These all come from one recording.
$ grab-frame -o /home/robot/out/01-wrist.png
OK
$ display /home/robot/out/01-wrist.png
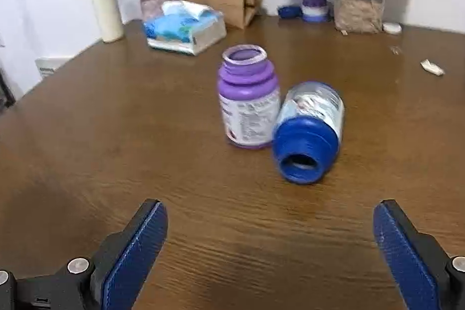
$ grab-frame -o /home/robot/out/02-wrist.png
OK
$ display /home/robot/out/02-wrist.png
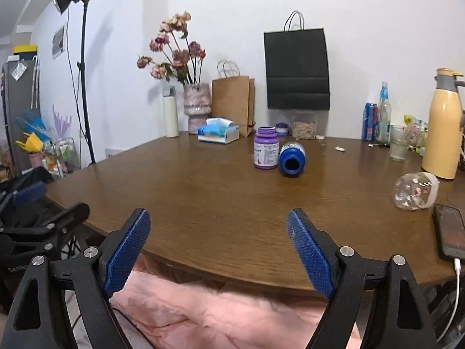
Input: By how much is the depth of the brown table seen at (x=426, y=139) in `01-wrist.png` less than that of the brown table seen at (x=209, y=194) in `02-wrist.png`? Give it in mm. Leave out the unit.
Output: 66
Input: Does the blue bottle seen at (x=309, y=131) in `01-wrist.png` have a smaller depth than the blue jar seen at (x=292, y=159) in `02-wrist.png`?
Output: yep
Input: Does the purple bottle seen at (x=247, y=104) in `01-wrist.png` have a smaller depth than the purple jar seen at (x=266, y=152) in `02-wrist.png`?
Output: yep
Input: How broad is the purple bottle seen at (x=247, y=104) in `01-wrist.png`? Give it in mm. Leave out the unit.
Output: 62
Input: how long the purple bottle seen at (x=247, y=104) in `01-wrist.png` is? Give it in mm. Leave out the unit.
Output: 111
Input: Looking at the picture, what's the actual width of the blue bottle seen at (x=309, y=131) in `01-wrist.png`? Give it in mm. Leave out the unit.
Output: 62
